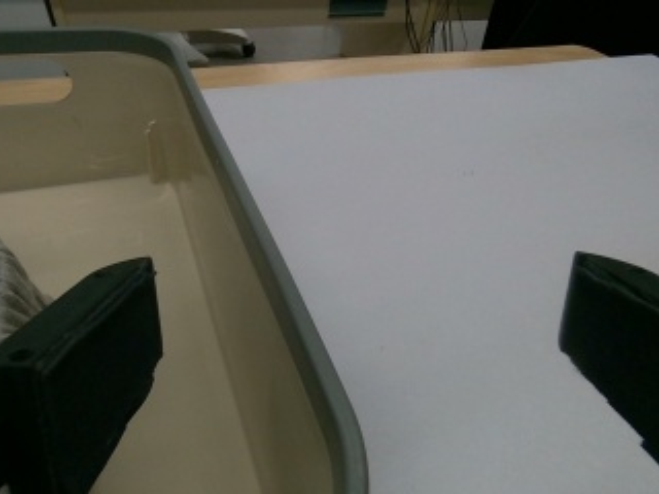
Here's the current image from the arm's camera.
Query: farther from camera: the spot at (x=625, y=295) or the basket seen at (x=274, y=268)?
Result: The basket seen at (x=274, y=268)
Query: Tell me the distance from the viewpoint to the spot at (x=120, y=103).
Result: 25 centimetres
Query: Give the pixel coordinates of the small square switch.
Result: No small square switch in this image
